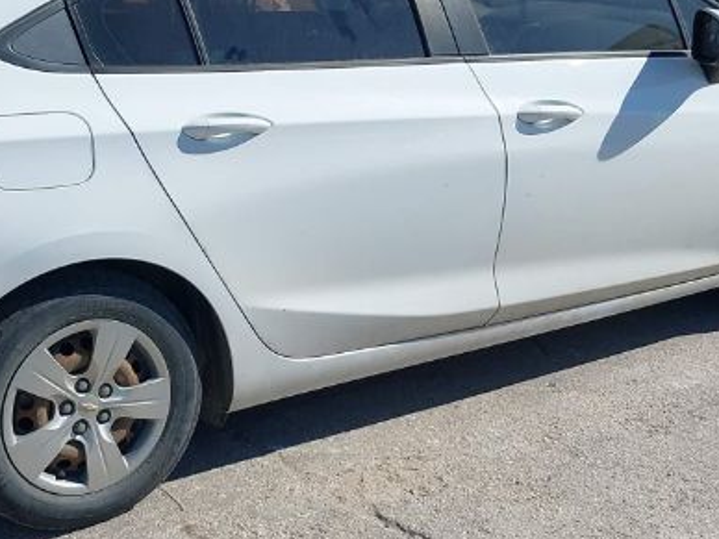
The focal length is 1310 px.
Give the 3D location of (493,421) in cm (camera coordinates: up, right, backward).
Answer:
(-50, 44, -440)

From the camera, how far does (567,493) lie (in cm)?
394

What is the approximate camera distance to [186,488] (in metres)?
3.89

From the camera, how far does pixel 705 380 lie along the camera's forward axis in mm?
4808

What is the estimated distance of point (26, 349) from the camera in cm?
329

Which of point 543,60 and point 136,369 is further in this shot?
point 543,60

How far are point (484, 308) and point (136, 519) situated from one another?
1.31 meters

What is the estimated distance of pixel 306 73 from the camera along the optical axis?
3.81m

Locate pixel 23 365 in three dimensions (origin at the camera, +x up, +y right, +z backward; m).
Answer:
(-0.25, -0.86, -3.30)

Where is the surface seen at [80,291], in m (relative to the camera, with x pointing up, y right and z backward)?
(-0.06, -0.73, -3.37)

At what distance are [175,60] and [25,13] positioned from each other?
1.44 feet

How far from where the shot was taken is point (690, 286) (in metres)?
4.93

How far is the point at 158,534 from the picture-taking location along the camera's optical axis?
3.62 metres

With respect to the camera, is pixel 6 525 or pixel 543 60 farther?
pixel 543 60

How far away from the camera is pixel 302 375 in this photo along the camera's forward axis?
391 cm

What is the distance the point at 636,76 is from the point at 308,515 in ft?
6.26

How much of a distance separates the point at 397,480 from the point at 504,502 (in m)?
0.32

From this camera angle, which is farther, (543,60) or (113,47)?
(543,60)

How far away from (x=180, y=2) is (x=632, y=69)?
66.2 inches

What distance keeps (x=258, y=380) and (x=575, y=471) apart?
1018 mm

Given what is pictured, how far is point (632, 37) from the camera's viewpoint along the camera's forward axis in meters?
4.64
